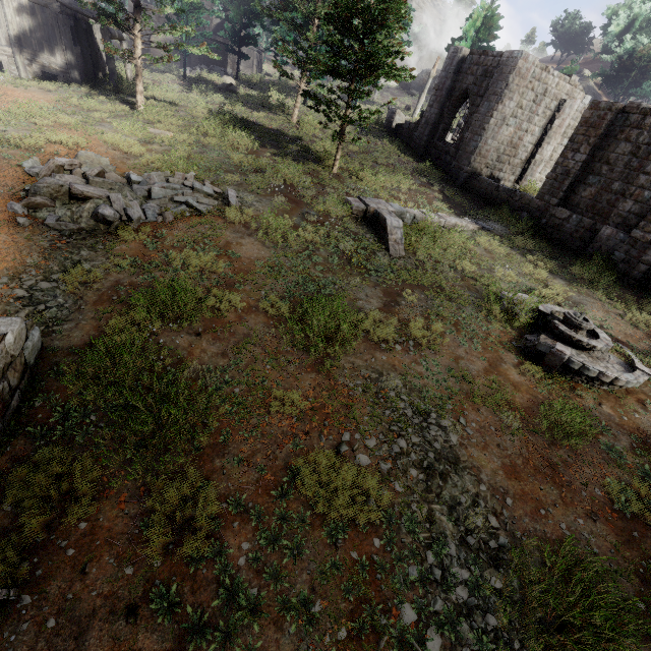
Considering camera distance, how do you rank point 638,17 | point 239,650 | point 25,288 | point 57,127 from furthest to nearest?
point 638,17, point 57,127, point 25,288, point 239,650

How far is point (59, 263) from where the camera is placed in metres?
7.63

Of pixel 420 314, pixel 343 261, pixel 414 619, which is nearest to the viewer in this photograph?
pixel 414 619

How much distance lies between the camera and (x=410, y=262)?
1199 cm

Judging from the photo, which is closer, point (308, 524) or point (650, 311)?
point (308, 524)

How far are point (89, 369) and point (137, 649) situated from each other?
3.91m

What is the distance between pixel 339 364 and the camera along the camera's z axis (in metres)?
7.38

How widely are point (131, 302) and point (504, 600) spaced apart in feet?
27.4

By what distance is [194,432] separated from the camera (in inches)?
222

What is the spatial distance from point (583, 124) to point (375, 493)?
740 inches

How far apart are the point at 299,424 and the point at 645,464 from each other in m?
7.11

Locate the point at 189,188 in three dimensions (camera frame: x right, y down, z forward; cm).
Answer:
(-469, -473, 1124)

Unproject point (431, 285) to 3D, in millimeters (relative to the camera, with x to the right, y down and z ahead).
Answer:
(3587, -1356, 10984)

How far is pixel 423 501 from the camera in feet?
17.8

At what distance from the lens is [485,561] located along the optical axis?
193 inches

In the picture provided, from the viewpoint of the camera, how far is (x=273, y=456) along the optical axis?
5.62 m

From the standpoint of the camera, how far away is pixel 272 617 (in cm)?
406

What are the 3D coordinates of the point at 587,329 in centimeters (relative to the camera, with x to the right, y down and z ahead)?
(736, 10, 914)

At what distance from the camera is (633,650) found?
4078 millimetres

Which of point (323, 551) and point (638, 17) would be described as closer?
point (323, 551)

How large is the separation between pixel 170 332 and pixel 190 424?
90.1 inches

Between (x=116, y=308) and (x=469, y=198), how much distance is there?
62.3 ft

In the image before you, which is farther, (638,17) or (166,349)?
(638,17)
